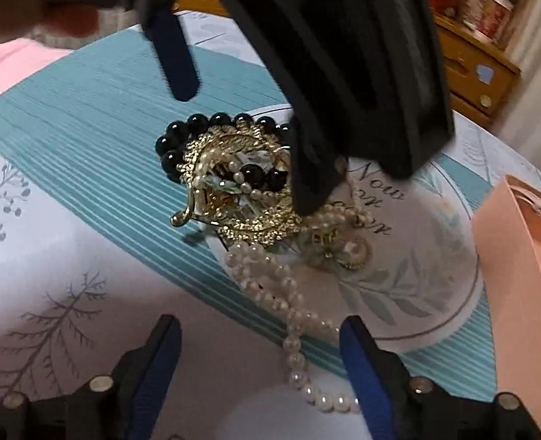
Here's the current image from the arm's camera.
Farther one, pixel (282, 227) or pixel (130, 128)?
A: pixel (282, 227)
B: pixel (130, 128)
B: pixel (130, 128)
Which has the larger distance to the camera, pixel (224, 402) or pixel (110, 56)?
A: pixel (224, 402)
B: pixel (110, 56)
B: pixel (110, 56)
Camera-to-pixel (125, 219) range?
A: 8.4 cm
B: 15.3 cm
C: 27.8 cm
B: 15.3 cm
How far does the camera sit from pixel (84, 230)?
A: 14.4 cm
B: 21.0 cm
A: 14.4 cm
Are the camera and pixel (514, 382) separated by more than 20 cm?
A: Yes
B: No
B: No
